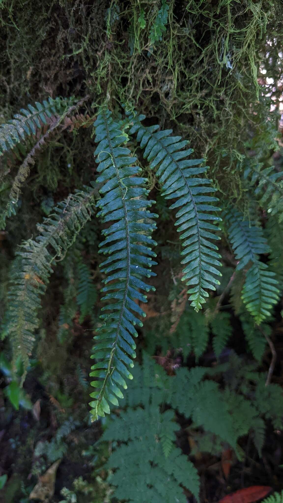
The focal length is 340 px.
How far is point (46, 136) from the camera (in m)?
0.27
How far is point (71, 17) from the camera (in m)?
0.25
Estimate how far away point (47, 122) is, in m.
0.27
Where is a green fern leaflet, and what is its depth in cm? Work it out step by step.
Pixel: (120, 262)
Endpoints: (102, 415), (109, 113)
Size in the image = sqrt((109 - 102)^2 + (415 - 113)^2) = 302 px
True size: about 19.0 cm
Distance = focal length * true size / size in the image = 340 * 19.0 / 302 = 21.4 cm
